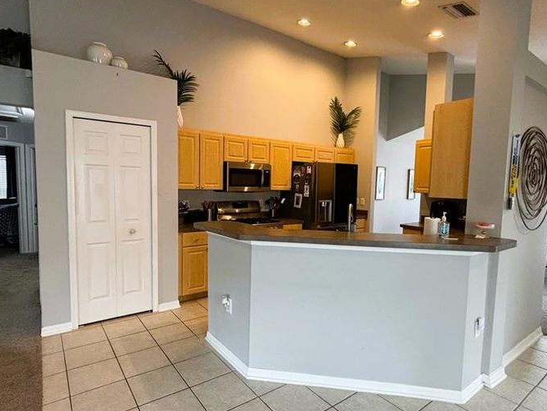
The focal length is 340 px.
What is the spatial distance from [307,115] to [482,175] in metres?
3.28

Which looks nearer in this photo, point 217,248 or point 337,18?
point 217,248

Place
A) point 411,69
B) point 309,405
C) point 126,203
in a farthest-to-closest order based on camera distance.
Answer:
point 411,69
point 126,203
point 309,405

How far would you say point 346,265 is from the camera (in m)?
2.39

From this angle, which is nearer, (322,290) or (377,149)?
(322,290)

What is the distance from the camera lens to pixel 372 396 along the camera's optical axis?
2375 mm

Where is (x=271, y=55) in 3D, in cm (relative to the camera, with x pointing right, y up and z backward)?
(-4, 225, -508)

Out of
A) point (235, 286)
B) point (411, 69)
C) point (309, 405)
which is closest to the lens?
point (309, 405)

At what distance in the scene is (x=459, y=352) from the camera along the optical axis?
7.64ft

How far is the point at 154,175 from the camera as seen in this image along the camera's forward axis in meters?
3.66

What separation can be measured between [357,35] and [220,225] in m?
3.68

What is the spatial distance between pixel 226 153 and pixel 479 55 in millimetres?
2851

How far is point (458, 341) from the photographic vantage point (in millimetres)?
2321

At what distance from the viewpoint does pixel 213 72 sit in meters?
4.52

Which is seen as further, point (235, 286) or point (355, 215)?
point (355, 215)

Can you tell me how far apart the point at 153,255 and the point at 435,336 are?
112 inches

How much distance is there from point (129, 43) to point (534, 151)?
427 centimetres

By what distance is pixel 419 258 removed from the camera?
232 centimetres

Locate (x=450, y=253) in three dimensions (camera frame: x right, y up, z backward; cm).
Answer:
(118, -32, -229)

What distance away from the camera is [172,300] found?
3.91 metres

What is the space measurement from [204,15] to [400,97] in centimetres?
412

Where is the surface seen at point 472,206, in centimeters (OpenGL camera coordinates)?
(167, -1, -288)

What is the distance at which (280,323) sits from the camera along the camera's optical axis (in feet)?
8.20
